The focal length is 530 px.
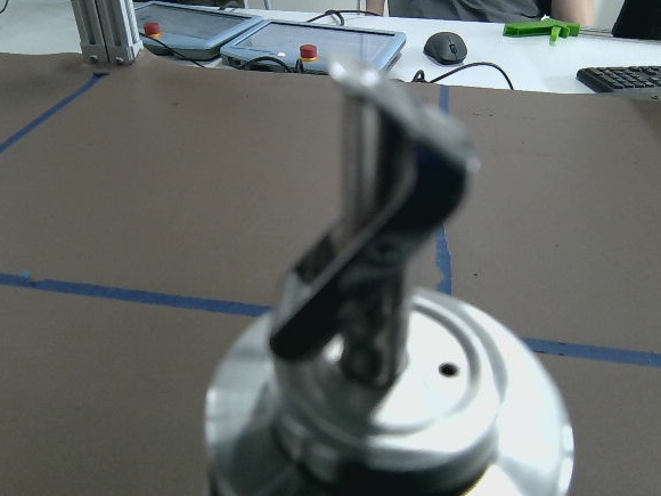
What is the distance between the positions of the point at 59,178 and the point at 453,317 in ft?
1.292

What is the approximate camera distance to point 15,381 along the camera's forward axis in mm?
278

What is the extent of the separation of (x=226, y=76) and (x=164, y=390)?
456mm

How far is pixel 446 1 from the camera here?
143.5 centimetres

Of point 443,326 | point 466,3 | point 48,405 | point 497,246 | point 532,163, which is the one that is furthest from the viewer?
point 466,3

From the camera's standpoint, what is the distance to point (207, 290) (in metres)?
0.337

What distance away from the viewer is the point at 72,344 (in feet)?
0.979

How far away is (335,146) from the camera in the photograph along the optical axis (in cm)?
49.7

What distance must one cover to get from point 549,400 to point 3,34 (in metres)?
1.278

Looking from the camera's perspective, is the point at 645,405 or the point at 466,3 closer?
the point at 645,405

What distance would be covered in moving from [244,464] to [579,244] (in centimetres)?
32.3

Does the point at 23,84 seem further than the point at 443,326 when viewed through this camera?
Yes

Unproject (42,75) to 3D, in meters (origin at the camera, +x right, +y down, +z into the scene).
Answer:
(-0.340, -0.204, 0.624)

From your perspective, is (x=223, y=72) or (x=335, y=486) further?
(x=223, y=72)

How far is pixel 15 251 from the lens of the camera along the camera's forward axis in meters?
0.363

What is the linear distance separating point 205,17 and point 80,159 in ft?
2.417

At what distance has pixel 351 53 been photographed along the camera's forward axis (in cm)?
92.3

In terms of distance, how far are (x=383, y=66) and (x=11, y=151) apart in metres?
0.598

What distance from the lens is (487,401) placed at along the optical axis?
0.456ft

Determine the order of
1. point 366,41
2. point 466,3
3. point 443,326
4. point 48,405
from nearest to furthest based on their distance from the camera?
point 443,326, point 48,405, point 366,41, point 466,3

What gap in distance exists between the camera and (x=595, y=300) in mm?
335

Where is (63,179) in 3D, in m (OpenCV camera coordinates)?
(-0.223, -0.057, 0.440)

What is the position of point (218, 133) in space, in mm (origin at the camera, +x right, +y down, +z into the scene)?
(-109, -111, 512)
